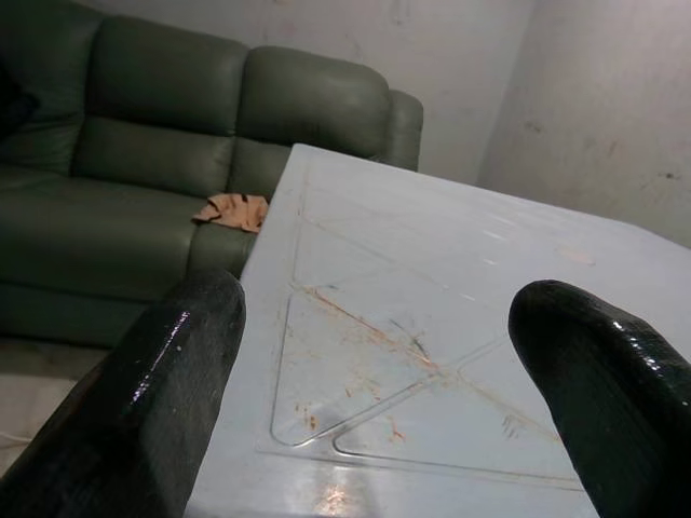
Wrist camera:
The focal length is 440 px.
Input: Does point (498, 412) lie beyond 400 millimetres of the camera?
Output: no
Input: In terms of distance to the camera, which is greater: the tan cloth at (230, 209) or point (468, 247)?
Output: the tan cloth at (230, 209)
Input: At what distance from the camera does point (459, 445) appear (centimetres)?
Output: 20.5 centimetres
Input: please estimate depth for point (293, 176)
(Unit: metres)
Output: 0.614 metres
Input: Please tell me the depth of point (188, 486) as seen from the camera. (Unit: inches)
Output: 2.9 inches
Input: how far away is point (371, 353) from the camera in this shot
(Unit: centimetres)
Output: 25.8 centimetres
